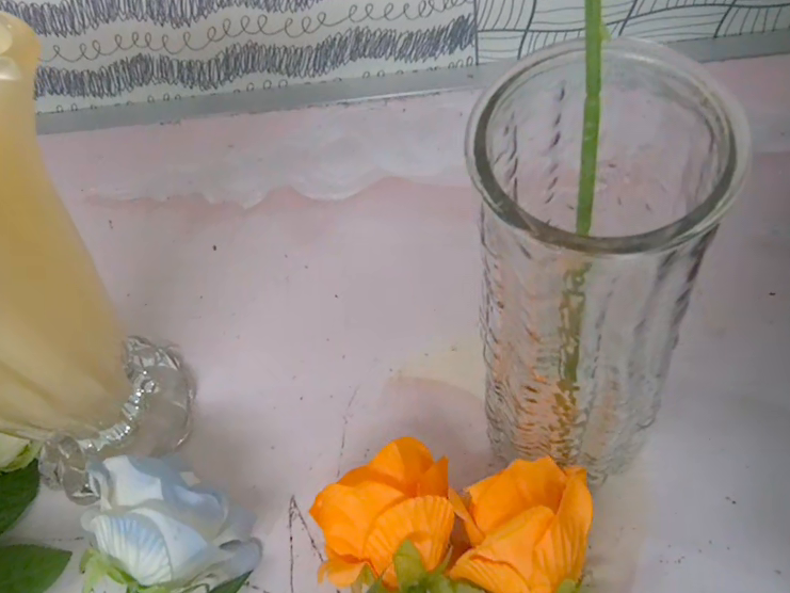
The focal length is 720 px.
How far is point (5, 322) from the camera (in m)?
0.258
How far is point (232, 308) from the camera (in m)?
0.436
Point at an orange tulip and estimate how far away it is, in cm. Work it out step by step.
Location: (531, 507)
Edges: (466, 519), (586, 543)
Span in the image = √((586 − 466)² + (543 − 519)²) = 122 px
Physical span ≈ 5.1 cm
Depth = focal length × physical span ÷ span in the image = 720 × 5.1 ÷ 122 = 30.1 cm
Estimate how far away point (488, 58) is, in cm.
52.6
